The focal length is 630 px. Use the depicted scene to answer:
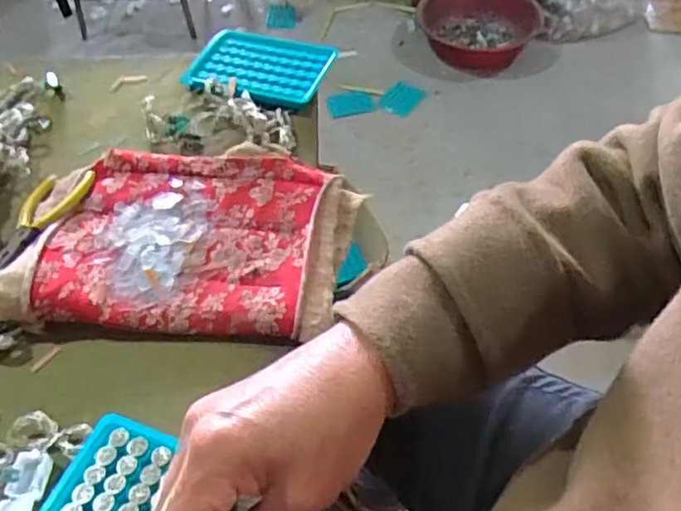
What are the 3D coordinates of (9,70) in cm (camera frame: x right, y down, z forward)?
(-33.2, -18.6, 62.8)

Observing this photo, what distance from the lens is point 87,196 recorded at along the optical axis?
497 mm

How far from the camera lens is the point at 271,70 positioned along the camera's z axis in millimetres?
606

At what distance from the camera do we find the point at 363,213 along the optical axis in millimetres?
1030

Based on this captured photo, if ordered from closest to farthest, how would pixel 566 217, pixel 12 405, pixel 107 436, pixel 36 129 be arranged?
pixel 566 217, pixel 107 436, pixel 12 405, pixel 36 129

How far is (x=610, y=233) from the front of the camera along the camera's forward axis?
0.305 metres

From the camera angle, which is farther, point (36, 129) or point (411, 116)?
point (411, 116)

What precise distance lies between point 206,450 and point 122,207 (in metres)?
0.291

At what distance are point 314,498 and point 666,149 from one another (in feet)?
0.737

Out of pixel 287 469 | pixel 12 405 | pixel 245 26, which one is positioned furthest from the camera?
pixel 245 26

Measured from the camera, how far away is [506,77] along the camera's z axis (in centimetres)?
175.9

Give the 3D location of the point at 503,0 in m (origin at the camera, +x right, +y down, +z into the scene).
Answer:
(0.458, -0.715, 1.753)

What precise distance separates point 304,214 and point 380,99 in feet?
4.286

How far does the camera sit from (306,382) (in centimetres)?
26.7

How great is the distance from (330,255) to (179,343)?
124 millimetres

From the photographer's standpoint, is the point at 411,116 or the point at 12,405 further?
the point at 411,116

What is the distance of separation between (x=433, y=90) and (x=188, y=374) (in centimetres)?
146.4

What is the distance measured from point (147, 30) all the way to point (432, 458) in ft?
5.908

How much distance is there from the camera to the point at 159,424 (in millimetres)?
404

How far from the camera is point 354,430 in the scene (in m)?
0.260

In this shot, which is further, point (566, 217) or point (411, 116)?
point (411, 116)

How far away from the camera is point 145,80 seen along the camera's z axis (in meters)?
0.621

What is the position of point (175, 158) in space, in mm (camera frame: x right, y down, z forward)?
(-135, -79, 510)
